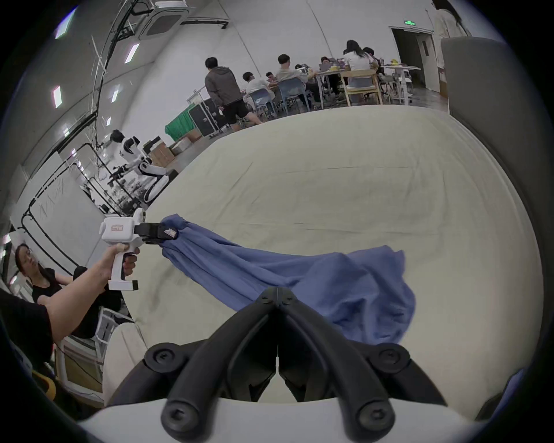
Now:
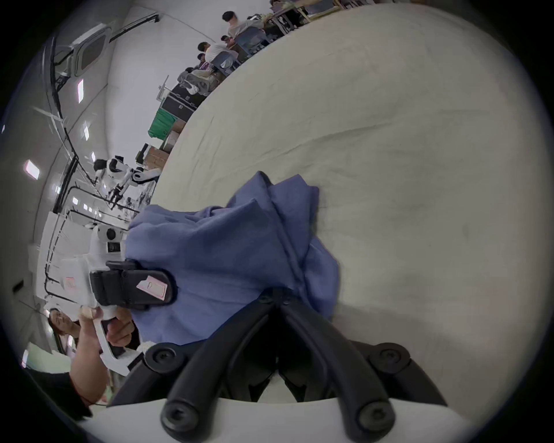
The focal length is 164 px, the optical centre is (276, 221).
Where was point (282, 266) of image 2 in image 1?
[305, 279]
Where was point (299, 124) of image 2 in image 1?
[319, 215]
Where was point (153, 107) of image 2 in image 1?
[180, 106]
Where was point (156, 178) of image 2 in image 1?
[158, 176]
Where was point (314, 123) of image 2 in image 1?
[327, 218]
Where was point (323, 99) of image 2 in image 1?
[336, 204]
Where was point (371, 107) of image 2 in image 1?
[356, 220]
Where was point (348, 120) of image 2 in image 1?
[343, 224]
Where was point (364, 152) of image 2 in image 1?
[345, 243]
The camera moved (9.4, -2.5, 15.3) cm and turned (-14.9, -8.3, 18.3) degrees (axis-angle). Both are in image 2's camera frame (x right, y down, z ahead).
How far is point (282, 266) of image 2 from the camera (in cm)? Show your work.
Same point in image 1: (305, 279)
Lens distortion: small
With the camera's turn undone = (305, 279) rotated by (14.9, 8.3, -18.3) degrees = (338, 221)
Shift in x = 338 - 282 = 56 px
Pixels from centre = 338 - 276 = 62 px
Depth = (focal length * move right - pixels from centre * move ahead) / shift = (164 * 9.4 - 62 * 15.3) / 56 = (1541.6 - 948.6) / 56 = 593 / 56 = 10.6 cm
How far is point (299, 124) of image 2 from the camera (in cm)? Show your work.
Same point in image 1: (319, 215)
Lens distortion: too large to triangulate
Depth by eye ~ 17.2 cm
